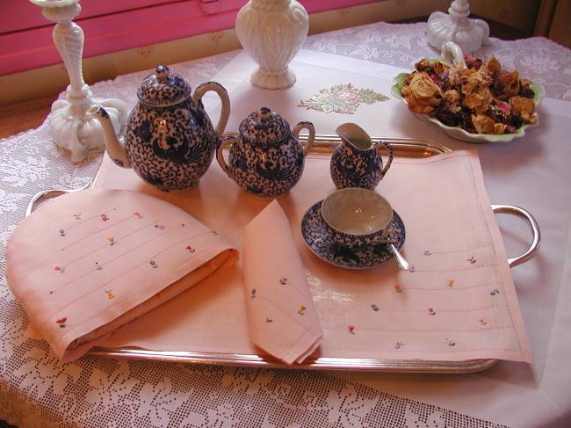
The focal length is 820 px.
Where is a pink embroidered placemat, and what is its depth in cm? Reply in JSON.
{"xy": [359, 301], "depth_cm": 103.7}
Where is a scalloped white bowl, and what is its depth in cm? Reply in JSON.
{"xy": [463, 133], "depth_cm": 132.6}
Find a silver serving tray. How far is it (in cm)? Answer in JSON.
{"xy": [324, 361], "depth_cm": 96.7}
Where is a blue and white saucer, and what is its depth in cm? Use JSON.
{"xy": [343, 252], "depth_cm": 108.8}
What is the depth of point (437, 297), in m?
1.038
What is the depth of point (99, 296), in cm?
98.4
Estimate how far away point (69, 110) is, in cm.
137.4
